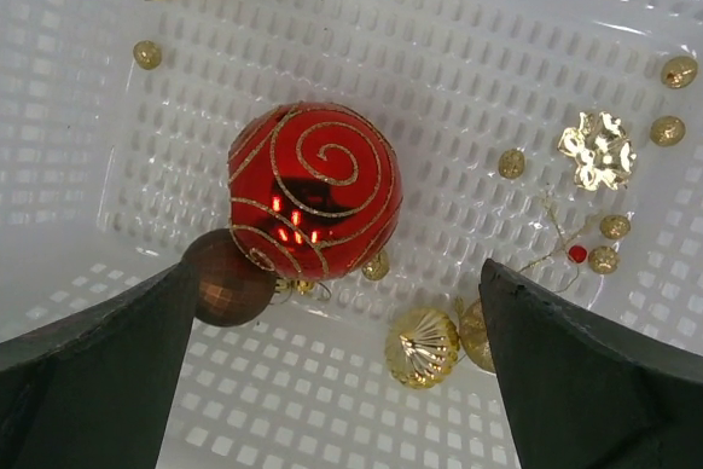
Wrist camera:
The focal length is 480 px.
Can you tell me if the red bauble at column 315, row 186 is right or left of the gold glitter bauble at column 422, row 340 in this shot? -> Left.
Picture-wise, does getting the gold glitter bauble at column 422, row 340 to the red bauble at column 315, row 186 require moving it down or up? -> Up.
